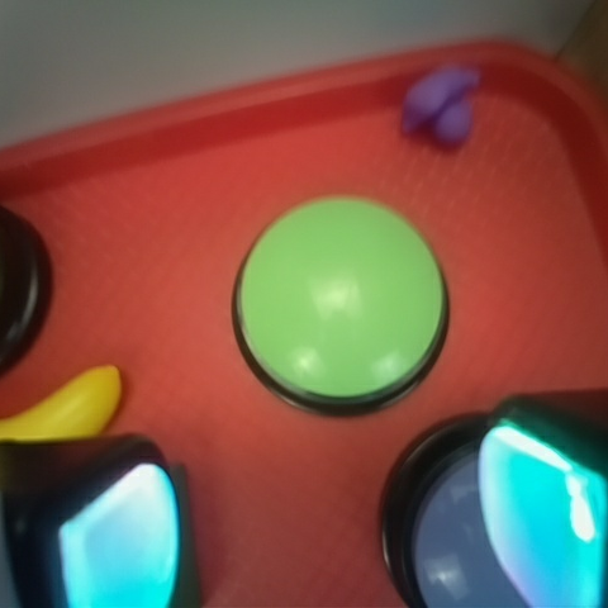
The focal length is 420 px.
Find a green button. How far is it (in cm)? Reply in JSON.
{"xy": [341, 300], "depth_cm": 14.2}
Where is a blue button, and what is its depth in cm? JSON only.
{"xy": [454, 545], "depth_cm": 13.4}
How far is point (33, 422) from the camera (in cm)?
15.4
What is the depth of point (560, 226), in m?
0.184
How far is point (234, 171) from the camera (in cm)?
18.9
